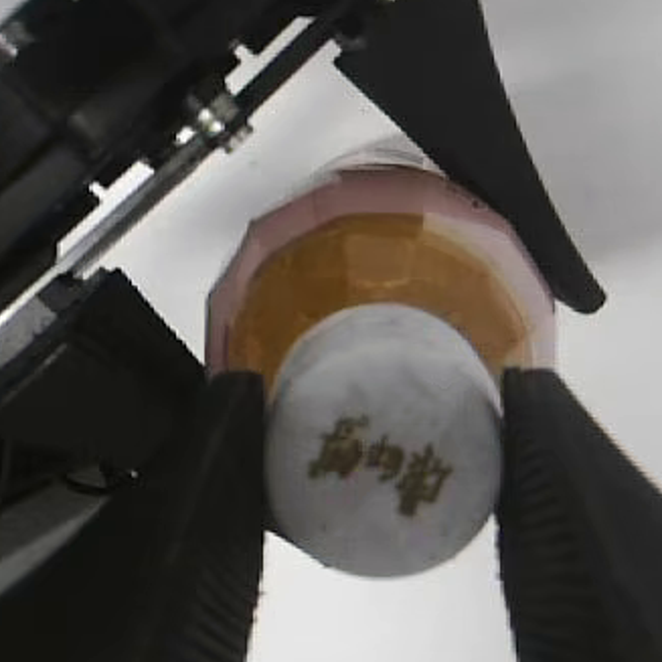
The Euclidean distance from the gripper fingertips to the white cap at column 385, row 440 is 0.7 cm.
